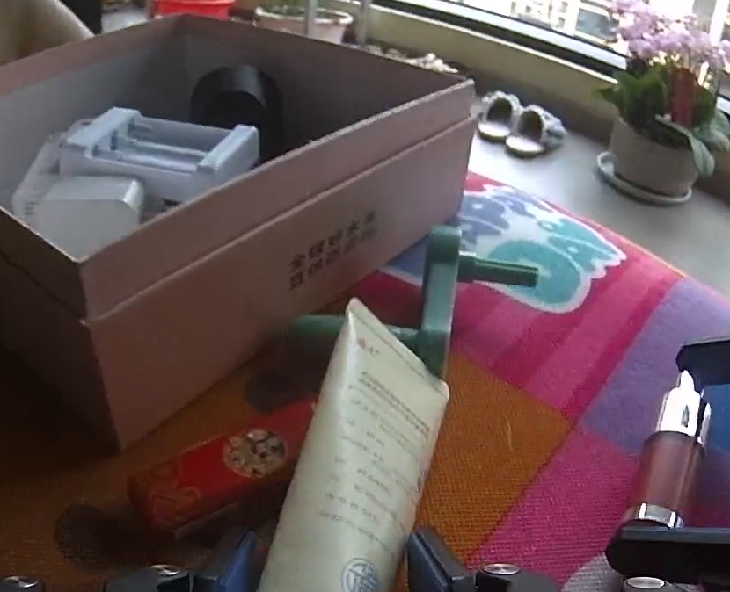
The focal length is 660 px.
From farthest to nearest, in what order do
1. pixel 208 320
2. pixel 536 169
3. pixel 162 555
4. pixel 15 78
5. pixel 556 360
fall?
pixel 536 169
pixel 15 78
pixel 556 360
pixel 208 320
pixel 162 555

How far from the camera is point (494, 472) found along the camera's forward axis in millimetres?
193

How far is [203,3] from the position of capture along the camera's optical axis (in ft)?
7.96

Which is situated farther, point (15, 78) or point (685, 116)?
point (685, 116)

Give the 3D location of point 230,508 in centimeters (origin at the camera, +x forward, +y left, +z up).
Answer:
(16.8, 3.6, -5.7)

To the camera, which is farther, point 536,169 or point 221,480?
point 536,169

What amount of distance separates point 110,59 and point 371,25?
2146 millimetres

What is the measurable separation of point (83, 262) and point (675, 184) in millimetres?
1665

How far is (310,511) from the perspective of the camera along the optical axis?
0.13 meters

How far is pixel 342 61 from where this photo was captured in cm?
31.0

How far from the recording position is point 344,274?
25.1 centimetres

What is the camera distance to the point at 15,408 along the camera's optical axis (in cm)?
19.5

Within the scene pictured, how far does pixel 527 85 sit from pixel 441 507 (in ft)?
6.63

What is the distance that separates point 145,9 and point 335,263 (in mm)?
3102

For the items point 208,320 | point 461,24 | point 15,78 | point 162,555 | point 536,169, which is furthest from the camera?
point 461,24

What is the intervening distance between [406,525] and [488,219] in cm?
20.6

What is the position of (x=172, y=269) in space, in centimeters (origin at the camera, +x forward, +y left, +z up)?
(17.4, 5.2, 0.8)

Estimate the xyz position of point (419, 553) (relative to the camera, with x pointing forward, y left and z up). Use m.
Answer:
(0.119, -0.011, -0.049)

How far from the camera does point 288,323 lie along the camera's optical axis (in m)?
0.23

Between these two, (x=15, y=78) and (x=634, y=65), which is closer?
(x=15, y=78)

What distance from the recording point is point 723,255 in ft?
4.69

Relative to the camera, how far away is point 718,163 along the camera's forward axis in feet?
5.46

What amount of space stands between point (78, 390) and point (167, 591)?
0.347ft
